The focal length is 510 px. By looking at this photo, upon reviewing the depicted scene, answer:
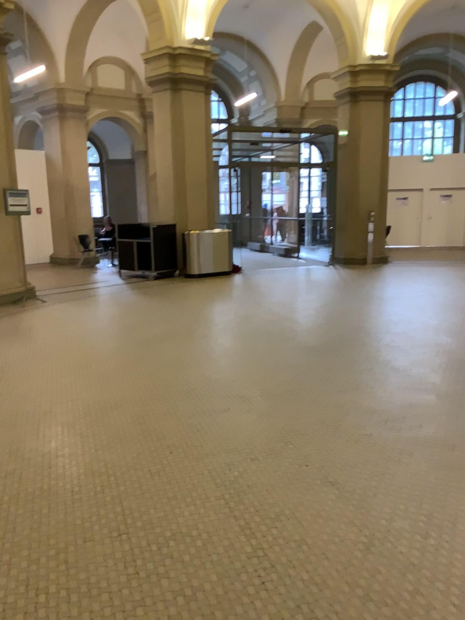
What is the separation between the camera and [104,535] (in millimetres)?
2373

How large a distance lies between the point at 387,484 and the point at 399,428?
754 millimetres

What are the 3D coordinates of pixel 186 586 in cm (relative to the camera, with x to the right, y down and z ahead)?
(-19, 111, 205)

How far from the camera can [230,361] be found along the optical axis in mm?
4973

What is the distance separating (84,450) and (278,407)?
144 cm

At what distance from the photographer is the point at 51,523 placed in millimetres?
2471

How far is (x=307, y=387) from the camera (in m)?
4.25

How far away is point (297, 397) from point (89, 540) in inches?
82.7

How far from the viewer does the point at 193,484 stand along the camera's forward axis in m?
2.80

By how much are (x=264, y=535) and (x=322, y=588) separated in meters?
0.39

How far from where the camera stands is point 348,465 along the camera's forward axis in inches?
117

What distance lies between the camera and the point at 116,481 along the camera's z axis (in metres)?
2.82

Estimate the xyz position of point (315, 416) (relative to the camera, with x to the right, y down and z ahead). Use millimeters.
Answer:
(583, 777, 3672)

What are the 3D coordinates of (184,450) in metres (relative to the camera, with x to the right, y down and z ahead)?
(-0.31, 0.89, 3.19)

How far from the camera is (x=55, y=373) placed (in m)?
4.67

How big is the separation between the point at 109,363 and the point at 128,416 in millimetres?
1326

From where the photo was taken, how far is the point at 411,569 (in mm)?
2127
